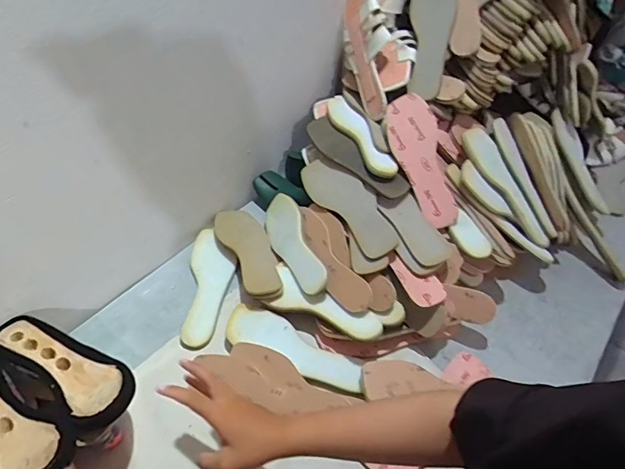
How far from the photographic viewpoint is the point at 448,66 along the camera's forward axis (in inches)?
29.14

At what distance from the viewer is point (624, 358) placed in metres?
1.402

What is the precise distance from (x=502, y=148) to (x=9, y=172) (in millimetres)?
752

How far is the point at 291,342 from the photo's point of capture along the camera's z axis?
2.148 feet

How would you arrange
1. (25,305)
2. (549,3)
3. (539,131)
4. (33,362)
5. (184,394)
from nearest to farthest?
(184,394), (33,362), (25,305), (549,3), (539,131)

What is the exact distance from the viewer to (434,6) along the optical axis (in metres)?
0.718

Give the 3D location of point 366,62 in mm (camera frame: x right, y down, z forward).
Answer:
(97, -311, 758)

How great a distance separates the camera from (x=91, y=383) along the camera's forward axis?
0.539 m

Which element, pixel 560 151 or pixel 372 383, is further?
pixel 560 151

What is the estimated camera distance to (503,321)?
2.338 feet

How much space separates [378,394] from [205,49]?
55.7 centimetres

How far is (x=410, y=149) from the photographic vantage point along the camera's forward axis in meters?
0.710

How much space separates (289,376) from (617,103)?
3.305 ft

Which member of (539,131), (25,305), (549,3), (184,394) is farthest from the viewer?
(539,131)

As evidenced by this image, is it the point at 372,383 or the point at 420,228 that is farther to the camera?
the point at 420,228

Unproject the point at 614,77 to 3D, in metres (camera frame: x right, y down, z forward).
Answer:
(0.695, -0.362, 0.966)

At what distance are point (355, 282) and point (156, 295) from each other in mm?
352

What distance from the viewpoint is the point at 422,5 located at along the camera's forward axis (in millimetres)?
756

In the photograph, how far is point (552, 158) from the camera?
77.1cm

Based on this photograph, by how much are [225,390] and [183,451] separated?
172mm

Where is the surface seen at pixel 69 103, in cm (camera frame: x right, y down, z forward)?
(-28.9, -15.6, 50.0)

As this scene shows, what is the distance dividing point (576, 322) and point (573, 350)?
63mm

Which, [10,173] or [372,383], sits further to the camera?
[372,383]
